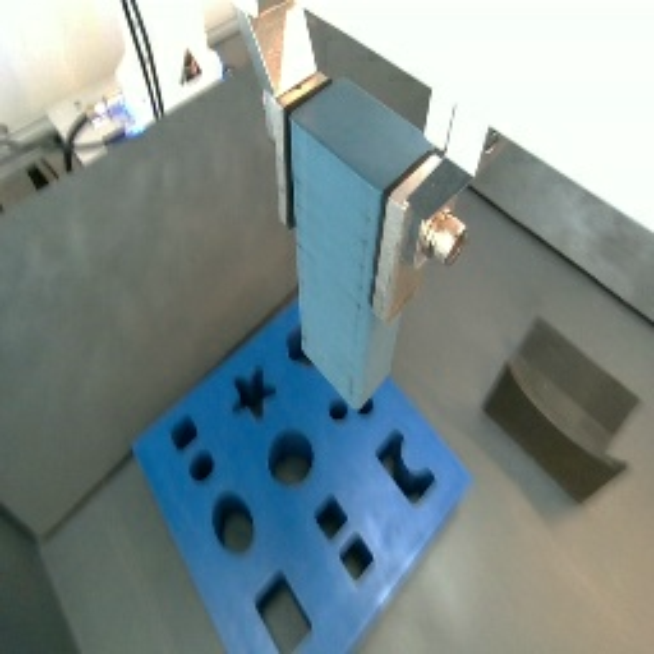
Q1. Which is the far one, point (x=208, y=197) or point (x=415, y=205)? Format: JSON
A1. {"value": "point (x=208, y=197)"}

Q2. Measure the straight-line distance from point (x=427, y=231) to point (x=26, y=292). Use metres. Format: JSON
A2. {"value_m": 0.387}

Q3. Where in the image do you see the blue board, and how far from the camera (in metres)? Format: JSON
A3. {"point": [307, 486], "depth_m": 0.360}

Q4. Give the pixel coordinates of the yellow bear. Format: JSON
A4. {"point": null}

